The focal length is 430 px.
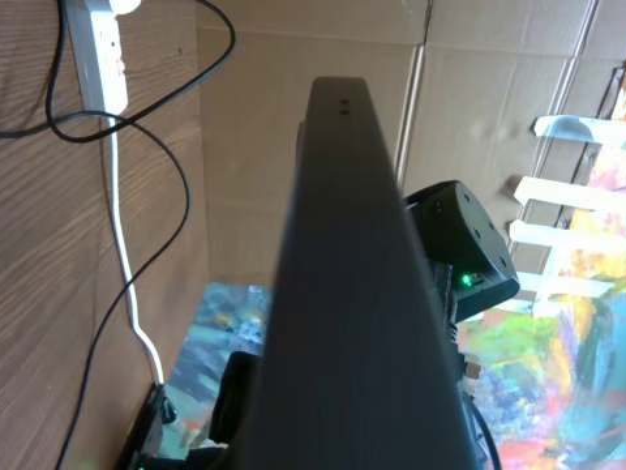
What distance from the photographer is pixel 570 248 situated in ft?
3.482

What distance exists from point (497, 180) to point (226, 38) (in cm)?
66.6

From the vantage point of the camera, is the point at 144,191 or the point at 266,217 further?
the point at 266,217

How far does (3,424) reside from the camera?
34.7 cm

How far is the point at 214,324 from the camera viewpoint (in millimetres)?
1185

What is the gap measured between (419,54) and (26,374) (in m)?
0.823

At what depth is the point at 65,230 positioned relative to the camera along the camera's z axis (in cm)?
42.2

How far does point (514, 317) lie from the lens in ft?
3.847

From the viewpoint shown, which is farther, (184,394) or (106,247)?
(184,394)

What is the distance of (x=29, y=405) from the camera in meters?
0.381

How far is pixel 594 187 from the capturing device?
38.57 inches

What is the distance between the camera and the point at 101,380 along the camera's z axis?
0.518 meters

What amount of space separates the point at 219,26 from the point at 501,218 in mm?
761

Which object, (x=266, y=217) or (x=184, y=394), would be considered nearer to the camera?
(x=266, y=217)

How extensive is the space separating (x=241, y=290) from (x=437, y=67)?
0.712 metres

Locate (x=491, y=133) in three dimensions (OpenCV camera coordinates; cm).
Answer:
(38.6, -22.0, 92.2)

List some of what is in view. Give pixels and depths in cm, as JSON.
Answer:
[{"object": "socket", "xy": [99, 59], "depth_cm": 42.1}]

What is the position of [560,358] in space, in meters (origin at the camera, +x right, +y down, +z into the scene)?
(0.725, 0.362, 1.241)
